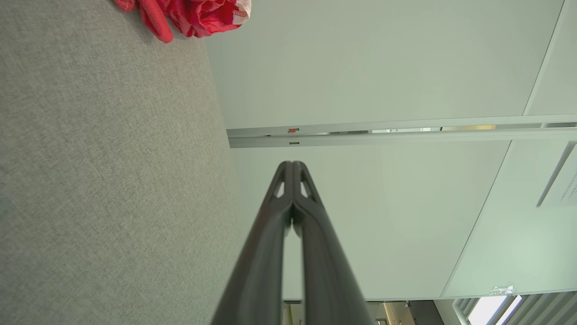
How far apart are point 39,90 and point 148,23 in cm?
11.3

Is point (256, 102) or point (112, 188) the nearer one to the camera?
point (112, 188)

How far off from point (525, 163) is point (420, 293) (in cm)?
82.7

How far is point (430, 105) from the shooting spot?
700mm

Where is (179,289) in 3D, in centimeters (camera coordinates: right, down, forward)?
(-12.3, 14.3, 25.3)

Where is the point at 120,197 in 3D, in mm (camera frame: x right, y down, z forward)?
(-134, 28, 177)

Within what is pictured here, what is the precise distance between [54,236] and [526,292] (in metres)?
1.947

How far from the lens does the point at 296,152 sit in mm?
807

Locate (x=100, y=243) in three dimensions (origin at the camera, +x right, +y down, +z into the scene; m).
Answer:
(-0.137, 0.059, 0.160)

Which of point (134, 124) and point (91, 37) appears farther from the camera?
point (134, 124)

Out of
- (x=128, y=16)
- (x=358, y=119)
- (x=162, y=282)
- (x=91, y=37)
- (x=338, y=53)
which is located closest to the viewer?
(x=91, y=37)

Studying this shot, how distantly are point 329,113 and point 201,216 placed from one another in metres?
0.540

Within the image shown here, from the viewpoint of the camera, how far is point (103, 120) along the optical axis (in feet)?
0.532

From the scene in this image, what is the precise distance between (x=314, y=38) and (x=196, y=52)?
16.19 inches

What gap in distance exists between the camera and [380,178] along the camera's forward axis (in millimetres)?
853

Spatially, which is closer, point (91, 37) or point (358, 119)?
point (91, 37)

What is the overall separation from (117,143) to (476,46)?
0.857m

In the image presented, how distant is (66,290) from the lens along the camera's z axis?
0.447 feet

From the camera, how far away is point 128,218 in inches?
7.28

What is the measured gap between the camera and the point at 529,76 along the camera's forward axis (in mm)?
651

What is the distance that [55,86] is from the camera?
12.9 cm

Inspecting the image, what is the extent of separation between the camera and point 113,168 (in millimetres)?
171

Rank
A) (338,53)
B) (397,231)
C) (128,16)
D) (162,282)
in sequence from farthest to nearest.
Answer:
(397,231), (338,53), (162,282), (128,16)
